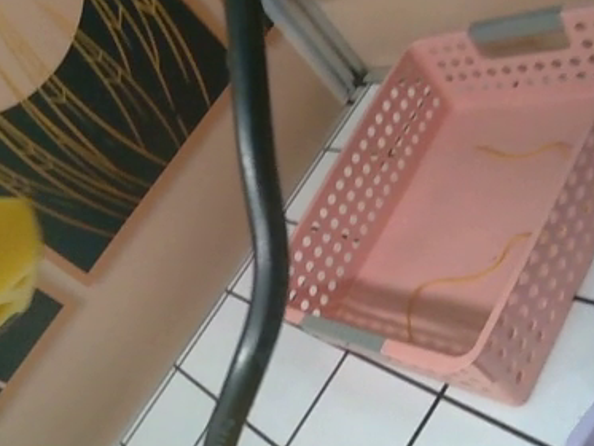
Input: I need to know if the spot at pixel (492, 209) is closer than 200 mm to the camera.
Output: No.
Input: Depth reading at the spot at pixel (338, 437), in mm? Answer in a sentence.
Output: The camera is 484 mm from the spot at pixel (338, 437).
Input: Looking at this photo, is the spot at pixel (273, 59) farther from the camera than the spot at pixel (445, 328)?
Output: Yes.
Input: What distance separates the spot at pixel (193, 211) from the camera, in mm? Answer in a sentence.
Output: The depth is 748 mm.
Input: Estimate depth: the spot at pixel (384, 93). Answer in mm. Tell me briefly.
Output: Roughly 587 mm from the viewpoint.
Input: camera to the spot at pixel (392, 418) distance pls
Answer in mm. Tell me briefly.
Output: 466 mm.
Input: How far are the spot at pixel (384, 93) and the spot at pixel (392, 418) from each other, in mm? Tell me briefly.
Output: Somewhere around 288 mm.
